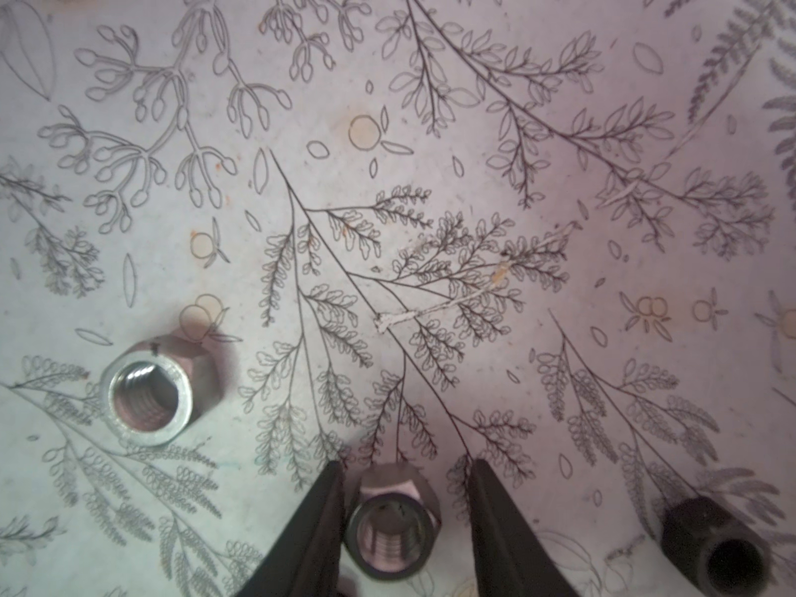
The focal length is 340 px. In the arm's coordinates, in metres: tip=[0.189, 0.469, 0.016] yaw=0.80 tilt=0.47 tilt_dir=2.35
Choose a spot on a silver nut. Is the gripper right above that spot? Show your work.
Silver nut: at (390, 533)
Spot straight below the gripper: (404, 483)
Error right in the picture ≈ -0.004 m
Error up in the picture ≈ -0.013 m
Picture right, in the arm's axes = (cos(yaw), sin(yaw)) = (cos(0.80), sin(0.80)) = (0.697, 0.717)
Picture up, in the arm's axes = (-sin(yaw), cos(yaw)) = (-0.717, 0.697)
Move = error right * picture right + error up * picture up = -0.004 * (0.697, 0.717) + (-0.013) * (-0.717, 0.697) = (0.007, -0.012) m
Goal = tip + move = (0.189, 0.469) + (0.007, -0.012) = (0.196, 0.457) m
Distance to move = sqrt(0.007^2 + (-0.012)^2) = 0.014 m
Lined up (within 0.02 m)? 0.014 < 0.02, so yes
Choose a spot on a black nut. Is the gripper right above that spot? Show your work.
Black nut: at (716, 547)
Spot straight below the gripper: (404, 483)
Error right in the picture ≈ 0.083 m
Error up in the picture ≈ -0.013 m
Picture right, in the arm's axes = (cos(yaw), sin(yaw)) = (cos(0.80), sin(0.80)) = (0.697, 0.717)
Picture up, in the arm's axes = (-sin(yaw), cos(yaw)) = (-0.717, 0.697)
Move = error right * picture right + error up * picture up = 0.083 * (0.697, 0.717) + (-0.013) * (-0.717, 0.697) = (0.067, 0.050) m
Goal = tip + move = (0.189, 0.469) + (0.067, 0.050) = (0.256, 0.519) m
Distance to move = sqrt(0.067^2 + 0.050^2) = 0.084 m
Lined up (within 0.02 m)? 0.084 >= 0.02, so no
